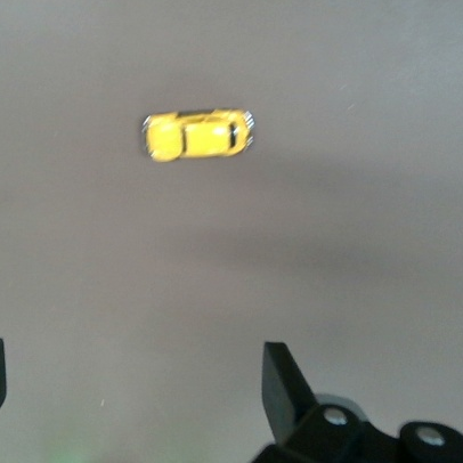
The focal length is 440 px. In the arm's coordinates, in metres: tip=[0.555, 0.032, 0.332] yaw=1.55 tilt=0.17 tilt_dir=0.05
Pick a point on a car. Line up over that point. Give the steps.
Car: pixel (205, 132)
Spot straight below the gripper: (149, 160)
Offset right in the image ≈ 0.057 m
Offset up in the image ≈ 0.035 m
Image right, in the arm's axes = (cos(yaw), sin(yaw)) = (cos(1.55), sin(1.55)) = (0.021, 1.000)
Image up, in the arm's axes = (-sin(yaw), cos(yaw)) = (-1.000, 0.021)
Move = offset right × image right + offset up × image up = 0.057 × (0.021, 1.000) + 0.035 × (-1.000, 0.021) = (-0.034, 0.058) m
Goal = tip + move = (0.555, 0.032) + (-0.034, 0.058) = (0.521, 0.090) m
Length of the move = √((-0.034)² + 0.058²) = 0.067 m
Already lined up (within 0.02 m)? 0.067 ≥ 0.02, so no
